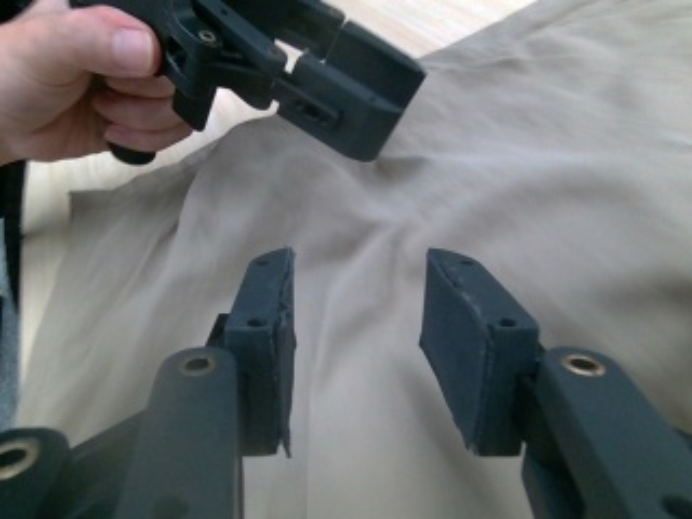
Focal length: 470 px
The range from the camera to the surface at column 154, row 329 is 20.6 centimeters.
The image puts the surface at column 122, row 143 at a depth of 21.9 centimeters.
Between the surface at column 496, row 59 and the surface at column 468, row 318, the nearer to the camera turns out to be the surface at column 468, row 318.
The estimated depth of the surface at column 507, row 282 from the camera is 18.2 centimeters.
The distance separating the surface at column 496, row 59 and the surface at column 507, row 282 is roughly 15.6 centimeters.
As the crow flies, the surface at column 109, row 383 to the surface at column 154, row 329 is 2.9 centimeters.
